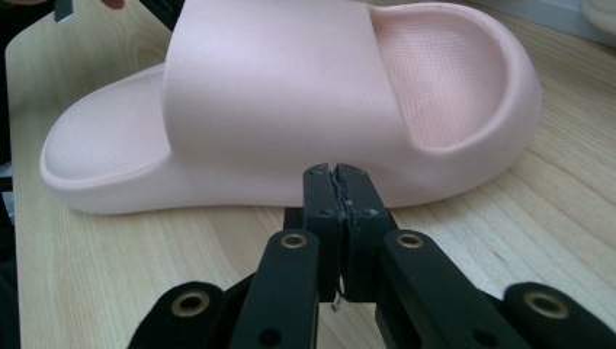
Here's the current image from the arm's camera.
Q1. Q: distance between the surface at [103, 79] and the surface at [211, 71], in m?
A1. 0.219 m

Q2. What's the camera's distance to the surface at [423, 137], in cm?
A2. 12.8 cm

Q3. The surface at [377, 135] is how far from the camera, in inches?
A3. 3.6 in

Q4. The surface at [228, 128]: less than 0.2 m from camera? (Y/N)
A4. Y

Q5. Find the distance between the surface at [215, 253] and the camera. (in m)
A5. 0.155 m

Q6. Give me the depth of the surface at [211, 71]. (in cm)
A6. 9.3 cm

